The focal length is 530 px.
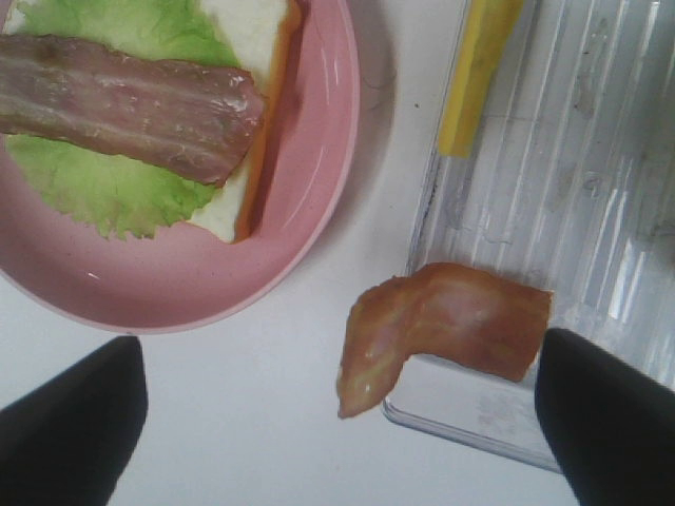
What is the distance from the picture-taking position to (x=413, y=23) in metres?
0.231

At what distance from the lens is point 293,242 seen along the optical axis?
23.5 centimetres

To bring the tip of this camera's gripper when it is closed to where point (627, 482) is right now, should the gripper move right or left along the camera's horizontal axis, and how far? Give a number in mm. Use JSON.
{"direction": "right", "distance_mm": 48}

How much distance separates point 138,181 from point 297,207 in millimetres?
71

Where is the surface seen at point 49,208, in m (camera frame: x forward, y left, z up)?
(0.264, 0.143, 0.013)

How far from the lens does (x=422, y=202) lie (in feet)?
0.778

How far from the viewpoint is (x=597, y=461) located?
0.319 ft

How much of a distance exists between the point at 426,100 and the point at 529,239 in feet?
0.249

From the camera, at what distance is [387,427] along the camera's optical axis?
9.99 inches

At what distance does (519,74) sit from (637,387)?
16.4 cm

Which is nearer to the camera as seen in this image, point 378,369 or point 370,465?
point 378,369

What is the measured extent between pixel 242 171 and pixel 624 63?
16.4 cm

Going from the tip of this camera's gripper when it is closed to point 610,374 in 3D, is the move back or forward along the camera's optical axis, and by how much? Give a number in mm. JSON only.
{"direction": "back", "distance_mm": 24}

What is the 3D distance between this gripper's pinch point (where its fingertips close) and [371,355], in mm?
53

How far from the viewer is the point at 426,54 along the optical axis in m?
0.231

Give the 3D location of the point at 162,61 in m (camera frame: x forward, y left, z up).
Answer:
(0.222, 0.073, 0.072)

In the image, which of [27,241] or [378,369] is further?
[27,241]

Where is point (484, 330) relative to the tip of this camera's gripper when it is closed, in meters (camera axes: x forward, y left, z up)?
(0.109, -0.064, -0.011)

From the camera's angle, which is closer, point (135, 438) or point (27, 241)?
point (135, 438)

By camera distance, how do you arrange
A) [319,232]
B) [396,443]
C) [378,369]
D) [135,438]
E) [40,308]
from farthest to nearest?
[40,308] > [396,443] > [319,232] > [378,369] > [135,438]

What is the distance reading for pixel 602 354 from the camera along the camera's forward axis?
0.106 meters

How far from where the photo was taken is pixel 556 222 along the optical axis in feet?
0.746

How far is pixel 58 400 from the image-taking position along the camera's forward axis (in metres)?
0.088

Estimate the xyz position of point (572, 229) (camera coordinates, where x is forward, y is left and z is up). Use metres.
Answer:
(0.226, -0.100, 0.002)

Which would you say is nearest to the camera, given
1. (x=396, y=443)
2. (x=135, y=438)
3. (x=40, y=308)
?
(x=135, y=438)

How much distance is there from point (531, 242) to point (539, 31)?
89 mm
